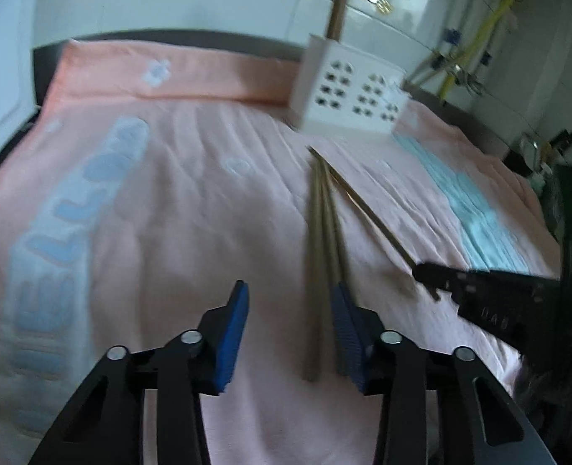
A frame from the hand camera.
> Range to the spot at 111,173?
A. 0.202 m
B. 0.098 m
A. 0.202 m
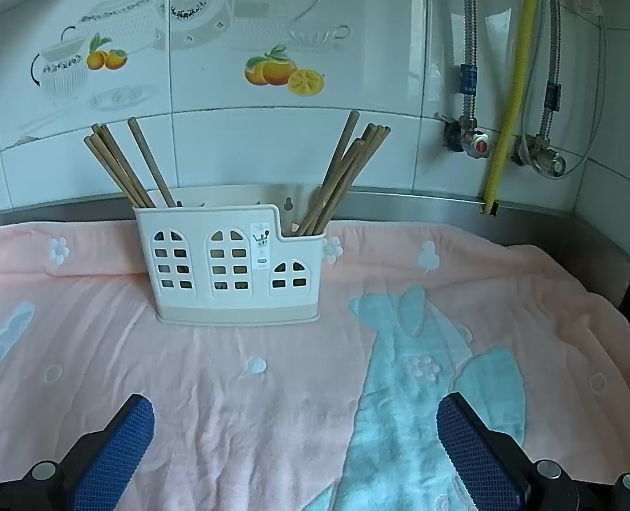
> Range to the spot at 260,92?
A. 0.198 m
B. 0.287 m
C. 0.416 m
C. 0.416 m
